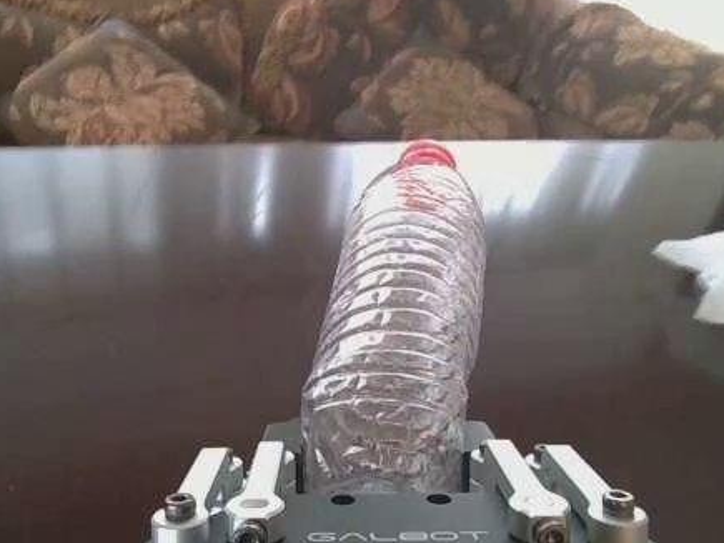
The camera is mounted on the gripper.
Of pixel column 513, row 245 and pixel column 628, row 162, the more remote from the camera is pixel column 628, row 162.
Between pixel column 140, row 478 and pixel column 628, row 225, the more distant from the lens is pixel column 628, row 225.
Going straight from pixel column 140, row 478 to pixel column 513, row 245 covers 26 cm.
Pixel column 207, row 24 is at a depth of 136 cm.
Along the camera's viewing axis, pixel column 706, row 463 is 27 cm out.
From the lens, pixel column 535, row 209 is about 44 cm away.
